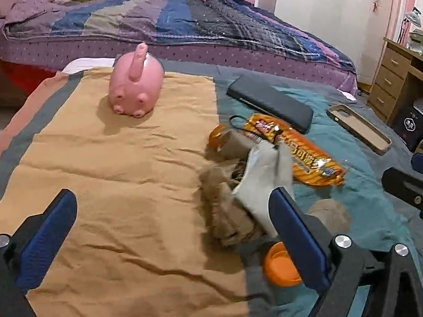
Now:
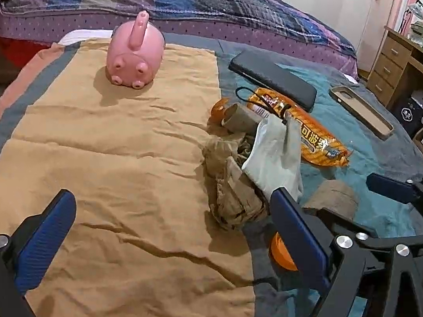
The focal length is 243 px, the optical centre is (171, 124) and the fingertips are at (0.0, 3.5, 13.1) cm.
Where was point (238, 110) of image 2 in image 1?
[232, 137]
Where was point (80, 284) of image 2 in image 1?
[83, 299]
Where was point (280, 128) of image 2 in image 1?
[272, 154]
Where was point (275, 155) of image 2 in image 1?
[267, 180]
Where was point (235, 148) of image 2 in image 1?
[229, 174]
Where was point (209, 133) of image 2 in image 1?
[207, 159]
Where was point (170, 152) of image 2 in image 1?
[169, 178]
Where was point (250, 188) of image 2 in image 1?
[241, 211]
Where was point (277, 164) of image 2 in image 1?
[268, 187]
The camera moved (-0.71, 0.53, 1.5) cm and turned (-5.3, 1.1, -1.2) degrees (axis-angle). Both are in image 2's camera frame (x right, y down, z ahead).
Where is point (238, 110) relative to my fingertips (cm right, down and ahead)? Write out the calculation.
Same point in image 1: (232, 137)
Lens distortion: too large to triangulate
Estimated depth: about 21.2 cm
Right of the camera: about 6.1 cm
Down from the camera: about -1.3 cm
From the fingertips = (right, down, depth) - fingertips = (6.1, -1.3, 21.2) - (0.0, 3.5, 13.1) = (6.1, -4.8, 8.1) cm
Between the fingers? no
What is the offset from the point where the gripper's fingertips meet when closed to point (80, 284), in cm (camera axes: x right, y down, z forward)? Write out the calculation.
Same point in image 1: (83, 299)
Lens distortion: too large to triangulate
Estimated depth: about 12.2 cm
Right of the camera: about -5.8 cm
Down from the camera: about 10.2 cm
From the fingertips = (right, down, depth) - fingertips = (-5.8, 10.2, 12.2) - (0.0, 3.5, 13.1) = (-5.8, 6.7, -0.9) cm
Between the fingers? no
